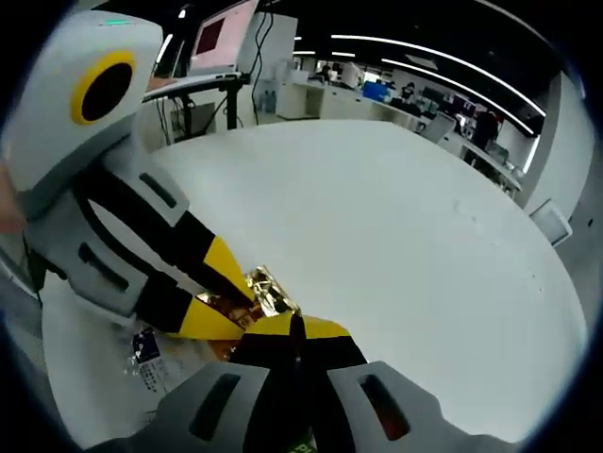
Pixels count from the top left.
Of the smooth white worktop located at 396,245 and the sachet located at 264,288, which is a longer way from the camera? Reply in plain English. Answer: As for the smooth white worktop located at 396,245 and the sachet located at 264,288, the farther away is the smooth white worktop.
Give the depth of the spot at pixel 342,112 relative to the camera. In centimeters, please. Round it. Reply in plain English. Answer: The spot at pixel 342,112 lies at roughly 230 cm from the camera.
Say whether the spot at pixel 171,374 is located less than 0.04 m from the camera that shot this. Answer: no
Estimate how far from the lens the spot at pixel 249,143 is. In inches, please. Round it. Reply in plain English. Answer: The estimated depth of the spot at pixel 249,143 from the camera is 13 in.
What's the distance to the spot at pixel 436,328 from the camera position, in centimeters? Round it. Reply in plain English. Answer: The spot at pixel 436,328 is at a depth of 12 cm.
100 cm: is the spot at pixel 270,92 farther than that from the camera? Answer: yes
